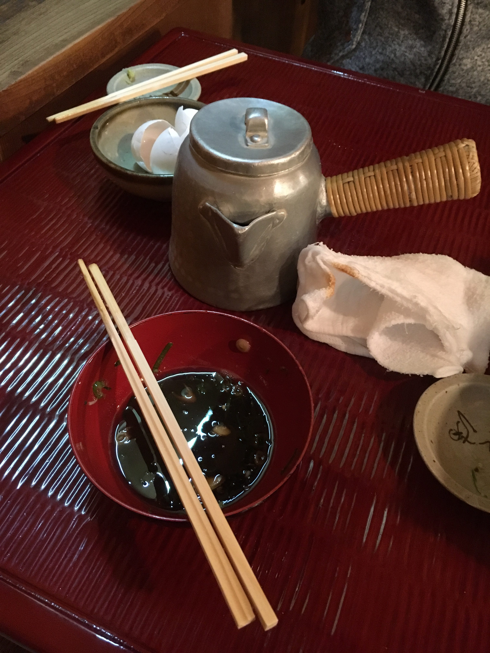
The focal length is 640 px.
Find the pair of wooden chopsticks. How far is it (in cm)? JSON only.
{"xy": [177, 470], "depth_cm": 32.2}
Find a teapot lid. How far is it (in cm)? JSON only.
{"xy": [250, 136], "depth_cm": 38.8}
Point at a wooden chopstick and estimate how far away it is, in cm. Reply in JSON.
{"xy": [177, 475], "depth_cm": 31.9}
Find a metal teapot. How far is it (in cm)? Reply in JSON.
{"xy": [278, 197], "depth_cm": 39.2}
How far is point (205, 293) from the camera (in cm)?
45.3
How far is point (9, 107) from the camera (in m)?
0.551
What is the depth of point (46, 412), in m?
0.396
